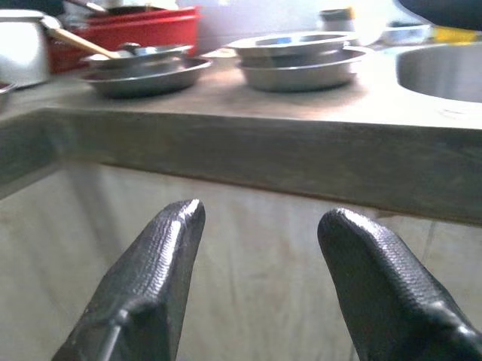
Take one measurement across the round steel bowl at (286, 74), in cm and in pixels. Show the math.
Real size ≈ 12.2 cm
Edge pixels: (246, 80), (353, 65)
Apparent size = sqrt((353 - 246)^2 + (80 - 65)^2) = 108 px
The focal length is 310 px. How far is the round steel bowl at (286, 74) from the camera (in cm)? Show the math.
Distance = focal length * real size / apparent size = 310 * 12.2 / 108 = 35.0 cm
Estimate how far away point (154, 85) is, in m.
0.388
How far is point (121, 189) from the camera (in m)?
0.460
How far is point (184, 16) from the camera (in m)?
0.665
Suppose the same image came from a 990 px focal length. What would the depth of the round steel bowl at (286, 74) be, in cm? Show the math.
Distance = focal length * real size / apparent size = 990 * 12.2 / 108 = 111.8 cm
